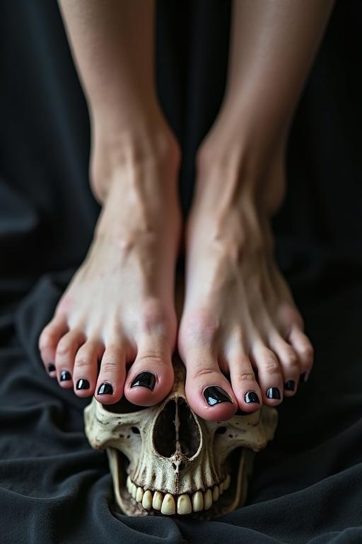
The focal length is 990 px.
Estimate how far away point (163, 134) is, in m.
0.847
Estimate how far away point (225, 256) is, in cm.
77.5
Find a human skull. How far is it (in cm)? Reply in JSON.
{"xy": [177, 453], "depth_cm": 64.9}
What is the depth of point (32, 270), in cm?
96.7
